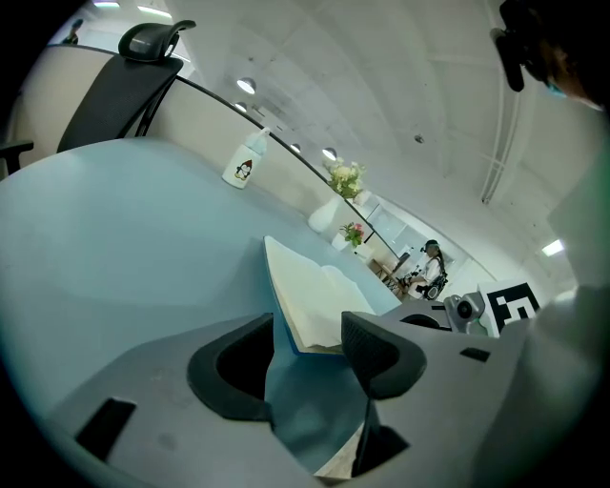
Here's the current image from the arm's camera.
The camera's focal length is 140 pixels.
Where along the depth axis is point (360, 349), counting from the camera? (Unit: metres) 0.08 metres
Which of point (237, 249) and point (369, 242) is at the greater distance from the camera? point (369, 242)
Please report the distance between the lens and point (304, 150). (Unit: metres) 5.52 metres
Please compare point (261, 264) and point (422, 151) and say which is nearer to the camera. point (261, 264)
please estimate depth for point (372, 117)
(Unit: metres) 2.87 metres
